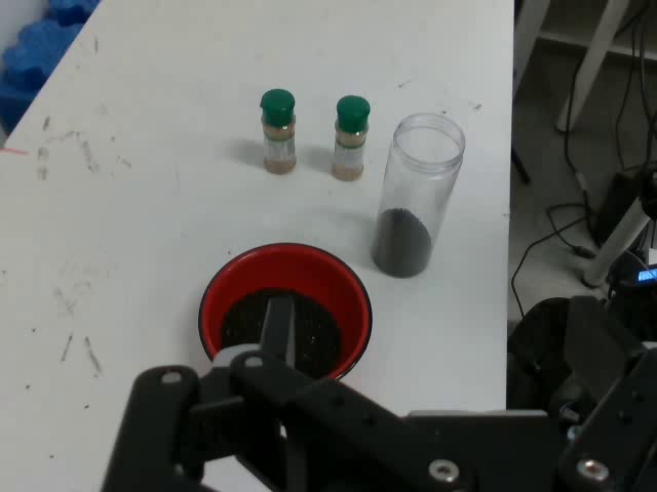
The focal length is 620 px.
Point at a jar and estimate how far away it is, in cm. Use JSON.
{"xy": [277, 103], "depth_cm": 65.2}
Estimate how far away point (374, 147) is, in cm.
76.0
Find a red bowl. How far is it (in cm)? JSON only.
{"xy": [304, 269], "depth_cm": 60.8}
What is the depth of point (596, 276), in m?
1.259
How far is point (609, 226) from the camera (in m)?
1.341
